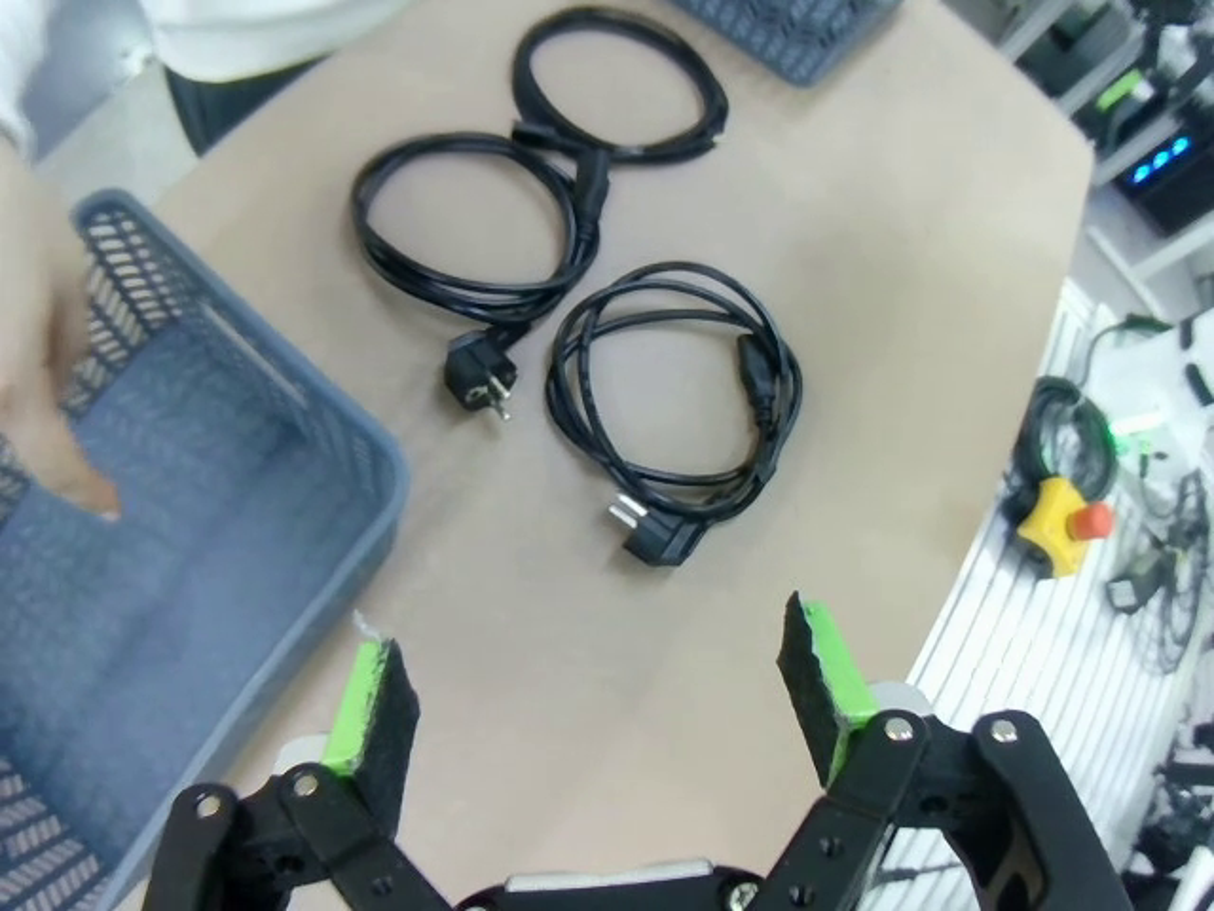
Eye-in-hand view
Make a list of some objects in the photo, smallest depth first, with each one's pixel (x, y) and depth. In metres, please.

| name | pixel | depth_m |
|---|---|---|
| blue-gray plastic basket | [139, 653] | 0.312 |
| black power cable | [478, 372] | 0.367 |
| black power cable | [666, 515] | 0.383 |
| black power cable | [541, 124] | 0.441 |
| black power cable | [1065, 435] | 0.687 |

